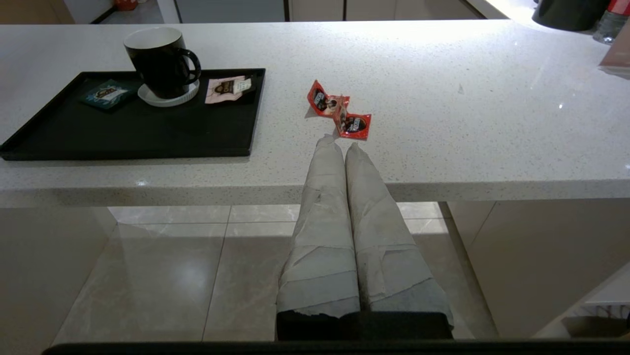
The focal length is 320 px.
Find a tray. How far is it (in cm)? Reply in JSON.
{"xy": [123, 143], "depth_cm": 45.2}
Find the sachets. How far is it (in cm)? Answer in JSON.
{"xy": [339, 111], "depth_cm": 49.5}
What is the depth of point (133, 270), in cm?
131.2
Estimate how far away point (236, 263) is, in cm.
134.4
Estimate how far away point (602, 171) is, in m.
0.420
